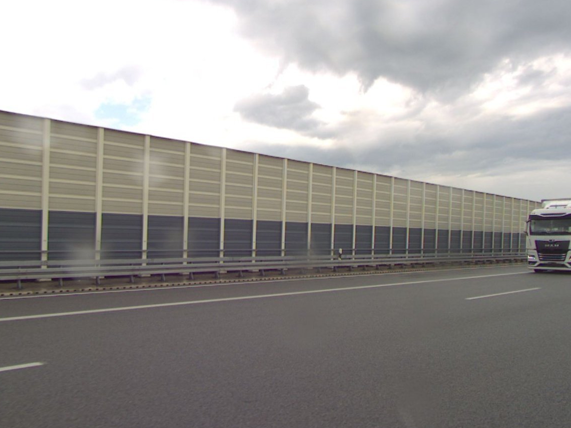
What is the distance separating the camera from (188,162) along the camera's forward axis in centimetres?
2026

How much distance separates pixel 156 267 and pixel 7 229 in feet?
17.1

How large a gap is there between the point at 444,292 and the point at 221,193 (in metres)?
9.98

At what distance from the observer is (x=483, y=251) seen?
128 ft

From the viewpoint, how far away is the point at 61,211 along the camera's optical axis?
16.2 m

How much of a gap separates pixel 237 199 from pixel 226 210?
2.60 feet

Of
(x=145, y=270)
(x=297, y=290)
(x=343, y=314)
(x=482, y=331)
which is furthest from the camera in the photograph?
(x=145, y=270)

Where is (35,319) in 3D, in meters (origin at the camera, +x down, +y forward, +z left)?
(1.95, 8.89, 4.81)

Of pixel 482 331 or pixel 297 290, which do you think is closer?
pixel 482 331

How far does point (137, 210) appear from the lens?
18.5 metres

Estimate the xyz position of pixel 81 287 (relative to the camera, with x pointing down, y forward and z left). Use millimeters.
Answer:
(2201, 14771, 6403)

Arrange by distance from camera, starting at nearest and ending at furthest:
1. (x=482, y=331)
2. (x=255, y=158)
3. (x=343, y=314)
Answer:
(x=482, y=331), (x=343, y=314), (x=255, y=158)

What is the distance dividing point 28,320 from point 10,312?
1.41 metres

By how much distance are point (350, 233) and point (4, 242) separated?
61.9 feet

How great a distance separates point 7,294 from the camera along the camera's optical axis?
12899 millimetres

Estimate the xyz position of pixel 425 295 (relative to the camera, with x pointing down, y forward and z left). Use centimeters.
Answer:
(225, 1490, -390)

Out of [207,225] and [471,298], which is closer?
[471,298]

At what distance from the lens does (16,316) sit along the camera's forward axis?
908cm

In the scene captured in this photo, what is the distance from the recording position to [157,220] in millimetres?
19150

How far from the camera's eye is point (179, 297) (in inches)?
514

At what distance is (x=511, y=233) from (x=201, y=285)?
122ft

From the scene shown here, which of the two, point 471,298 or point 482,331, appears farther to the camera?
point 471,298

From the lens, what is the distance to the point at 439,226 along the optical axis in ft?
120
